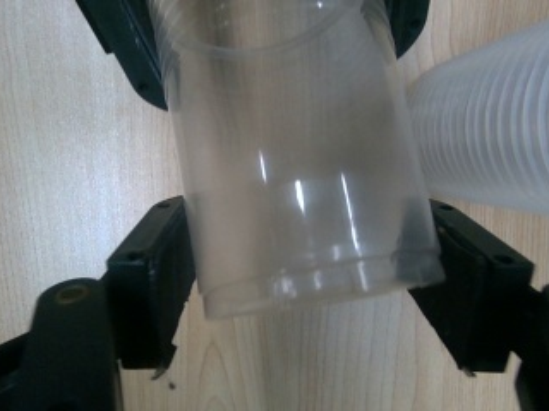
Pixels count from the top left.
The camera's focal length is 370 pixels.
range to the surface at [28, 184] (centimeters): 16.6
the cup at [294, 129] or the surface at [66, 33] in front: cup at [294, 129]
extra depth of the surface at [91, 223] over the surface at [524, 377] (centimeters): 10.4
